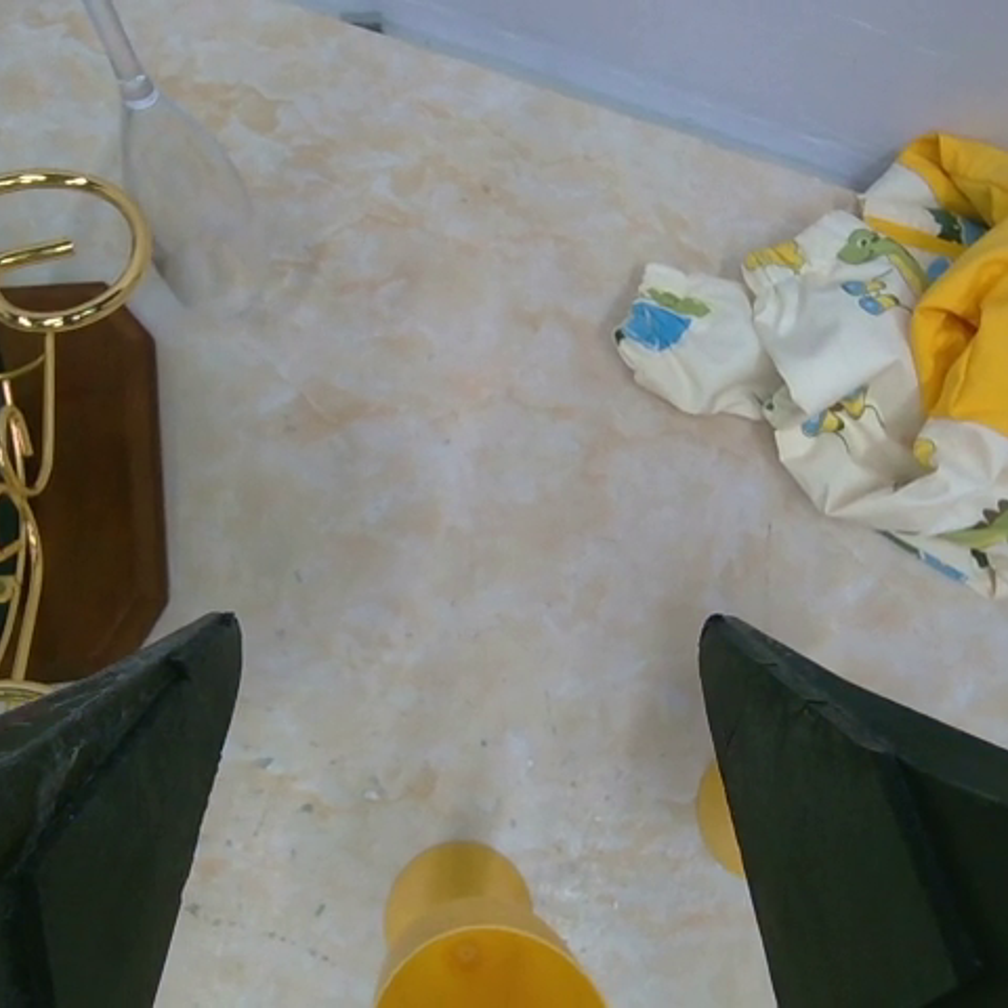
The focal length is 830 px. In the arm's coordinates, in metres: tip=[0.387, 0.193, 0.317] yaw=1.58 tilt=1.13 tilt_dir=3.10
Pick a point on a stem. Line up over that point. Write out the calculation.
Stem: at (139, 89)
Going straight down, the gripper lands at: (418, 690)
Offset right in the image ≈ -0.113 m
Offset up in the image ≈ 0.207 m
Image right, in the arm's axes = (cos(yaw), sin(yaw)) = (cos(1.58), sin(1.58)) = (-0.009, 1.000)
Image up, in the arm's axes = (-sin(yaw), cos(yaw)) = (-1.000, -0.009)
Move = offset right * image right + offset up * image up = -0.113 * (-0.009, 1.000) + 0.207 * (-1.000, -0.009) = (-0.206, -0.115) m
New position = tip + move = (0.387, 0.193) + (-0.206, -0.115) = (0.181, 0.078) m
Length of the move = sqrt((-0.206)^2 + (-0.115)^2) = 0.236 m
Lined up already (within 0.02 m)? 0.236 >= 0.02, so no
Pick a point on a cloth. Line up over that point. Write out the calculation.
Cloth: at (946, 351)
Going straight down, the gripper lands at: (418, 690)
Offset right in the image ≈ 0.268 m
Offset up in the image ≈ 0.171 m
Image right, in the arm's axes = (cos(yaw), sin(yaw)) = (cos(1.58), sin(1.58)) = (-0.009, 1.000)
Image up, in the arm's axes = (-sin(yaw), cos(yaw)) = (-1.000, -0.009)
Move = offset right * image right + offset up * image up = 0.268 * (-0.009, 1.000) + 0.171 * (-1.000, -0.009) = (-0.173, 0.266) m
New position = tip + move = (0.387, 0.193) + (-0.173, 0.266) = (0.214, 0.459) m
Length of the move = sqrt((-0.173)^2 + 0.266^2) = 0.317 m
Lined up already (within 0.02 m)? 0.317 >= 0.02, so no
